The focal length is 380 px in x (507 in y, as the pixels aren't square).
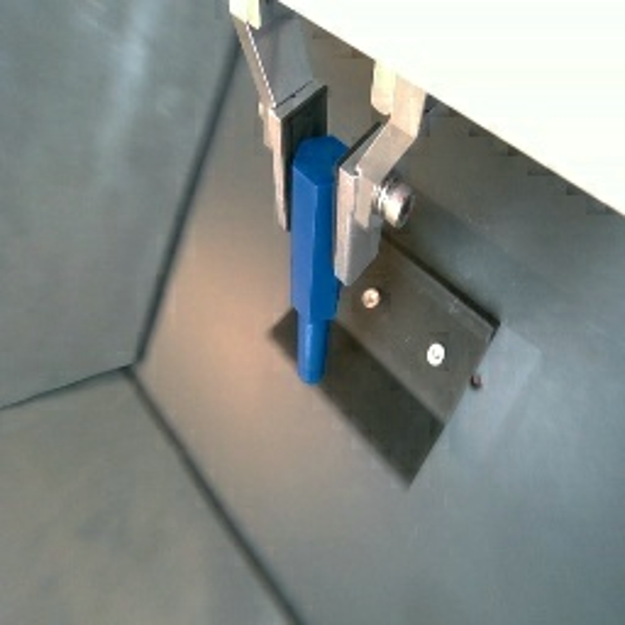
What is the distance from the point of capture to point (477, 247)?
0.235m

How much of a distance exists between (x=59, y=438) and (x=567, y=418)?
1.395 ft

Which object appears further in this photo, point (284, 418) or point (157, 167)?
point (157, 167)

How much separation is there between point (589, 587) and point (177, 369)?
0.337 m

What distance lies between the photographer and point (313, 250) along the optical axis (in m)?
0.143

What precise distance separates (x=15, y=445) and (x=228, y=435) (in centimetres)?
21.5

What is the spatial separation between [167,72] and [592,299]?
13.11 inches

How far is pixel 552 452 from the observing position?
8.52 inches

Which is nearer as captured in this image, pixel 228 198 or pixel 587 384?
pixel 587 384

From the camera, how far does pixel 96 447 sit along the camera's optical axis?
0.370m

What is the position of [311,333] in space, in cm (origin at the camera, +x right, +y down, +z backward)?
(0.3, 0.7, -17.8)

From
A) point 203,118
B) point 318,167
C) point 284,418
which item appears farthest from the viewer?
point 203,118

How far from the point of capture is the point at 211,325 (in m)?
0.351

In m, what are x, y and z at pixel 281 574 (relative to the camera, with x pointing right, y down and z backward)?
(-0.020, 0.164, -0.314)

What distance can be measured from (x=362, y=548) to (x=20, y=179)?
36.5cm

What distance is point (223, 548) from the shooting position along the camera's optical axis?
32.9 centimetres

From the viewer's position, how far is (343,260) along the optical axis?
133 mm

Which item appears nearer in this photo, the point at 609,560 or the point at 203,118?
the point at 609,560

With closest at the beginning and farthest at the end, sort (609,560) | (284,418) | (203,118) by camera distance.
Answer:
(609,560) → (284,418) → (203,118)

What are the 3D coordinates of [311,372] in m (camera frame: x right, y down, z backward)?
(0.003, 0.023, -0.197)

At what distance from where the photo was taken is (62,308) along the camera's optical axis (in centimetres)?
36.8

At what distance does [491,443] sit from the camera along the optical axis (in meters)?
0.233

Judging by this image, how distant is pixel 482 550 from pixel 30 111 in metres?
0.423
